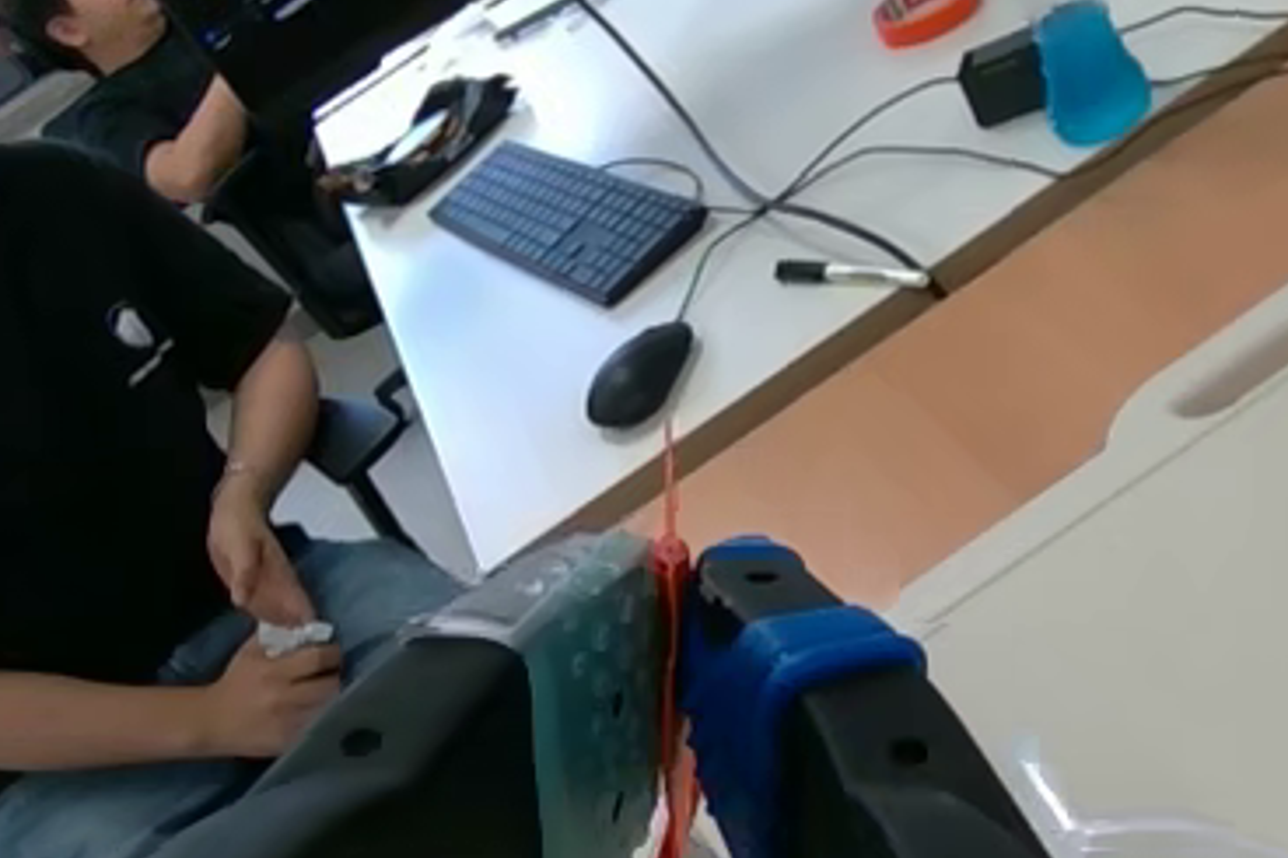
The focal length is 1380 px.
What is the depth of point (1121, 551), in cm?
37.0
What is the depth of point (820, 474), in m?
0.816
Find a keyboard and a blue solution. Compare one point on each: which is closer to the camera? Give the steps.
Keyboard: at (589, 232), depth ≈ 113.9 cm
Blue solution: at (1093, 78), depth ≈ 89.4 cm
Depths: 89.4 < 113.9
Answer: blue solution
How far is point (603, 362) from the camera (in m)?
1.009
